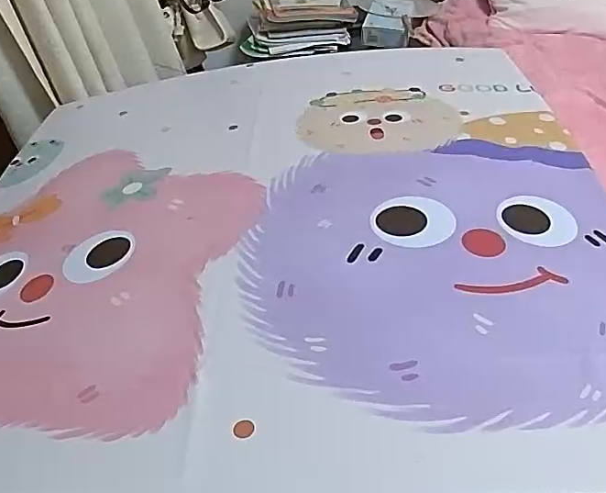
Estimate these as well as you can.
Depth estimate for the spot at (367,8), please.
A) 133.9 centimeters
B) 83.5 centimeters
A
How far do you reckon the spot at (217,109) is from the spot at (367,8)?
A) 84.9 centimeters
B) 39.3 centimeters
A
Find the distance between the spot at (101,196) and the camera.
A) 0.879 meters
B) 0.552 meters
B
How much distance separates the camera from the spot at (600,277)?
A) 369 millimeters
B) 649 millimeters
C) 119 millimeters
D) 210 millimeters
A
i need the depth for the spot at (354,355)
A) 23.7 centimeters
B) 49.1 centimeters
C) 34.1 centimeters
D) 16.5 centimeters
C
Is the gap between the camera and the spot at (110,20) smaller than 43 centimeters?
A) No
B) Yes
A
